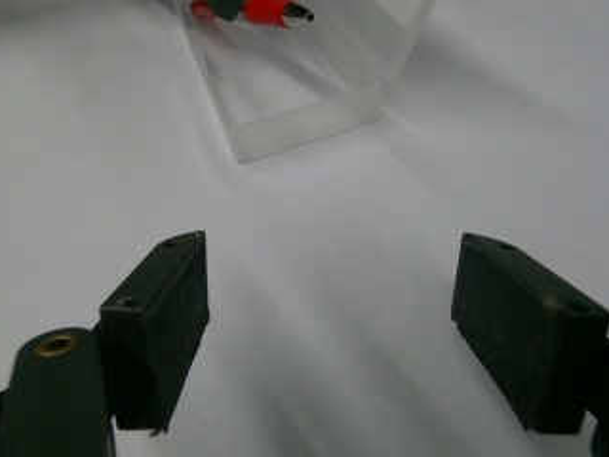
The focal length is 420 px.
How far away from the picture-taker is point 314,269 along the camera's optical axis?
145 millimetres

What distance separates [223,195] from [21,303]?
84mm

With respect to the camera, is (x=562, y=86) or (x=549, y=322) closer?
(x=549, y=322)

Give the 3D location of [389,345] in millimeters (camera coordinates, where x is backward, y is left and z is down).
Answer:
(-127, -26, 36)

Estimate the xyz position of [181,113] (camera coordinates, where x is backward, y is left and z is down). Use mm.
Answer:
(-206, 62, -58)

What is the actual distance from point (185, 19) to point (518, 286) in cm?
26.6

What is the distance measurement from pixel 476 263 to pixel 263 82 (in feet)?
0.531

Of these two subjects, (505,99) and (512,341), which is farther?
(505,99)

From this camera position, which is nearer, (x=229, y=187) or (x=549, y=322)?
(x=549, y=322)

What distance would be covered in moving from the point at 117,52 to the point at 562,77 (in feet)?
0.809

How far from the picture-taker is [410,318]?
0.431ft

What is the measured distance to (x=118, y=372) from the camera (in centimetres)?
6.6

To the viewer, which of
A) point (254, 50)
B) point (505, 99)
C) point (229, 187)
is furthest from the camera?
point (254, 50)

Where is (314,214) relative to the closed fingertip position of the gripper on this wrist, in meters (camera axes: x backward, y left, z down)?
(-0.047, 0.001, -0.012)

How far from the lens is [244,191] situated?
17.0 cm

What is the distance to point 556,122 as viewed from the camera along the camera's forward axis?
18.1cm

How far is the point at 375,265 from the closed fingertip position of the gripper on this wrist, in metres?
0.038

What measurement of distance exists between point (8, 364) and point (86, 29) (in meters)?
0.234

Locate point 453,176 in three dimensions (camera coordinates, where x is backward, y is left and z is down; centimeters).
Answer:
(-16.6, -5.9, -2.1)

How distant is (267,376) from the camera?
12.4 centimetres

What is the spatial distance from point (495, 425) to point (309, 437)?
0.050 m

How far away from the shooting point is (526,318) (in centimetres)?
7.4

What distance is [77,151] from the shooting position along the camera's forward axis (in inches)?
7.69

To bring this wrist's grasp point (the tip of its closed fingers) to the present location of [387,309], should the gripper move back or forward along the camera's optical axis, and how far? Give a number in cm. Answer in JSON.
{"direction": "forward", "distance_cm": 2.1}

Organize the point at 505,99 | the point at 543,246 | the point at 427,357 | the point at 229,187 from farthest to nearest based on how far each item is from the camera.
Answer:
the point at 505,99, the point at 229,187, the point at 543,246, the point at 427,357

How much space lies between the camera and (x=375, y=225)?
15.4 cm

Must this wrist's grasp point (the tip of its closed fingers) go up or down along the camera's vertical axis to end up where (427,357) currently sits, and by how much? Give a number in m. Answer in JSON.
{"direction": "down", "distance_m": 0.032}
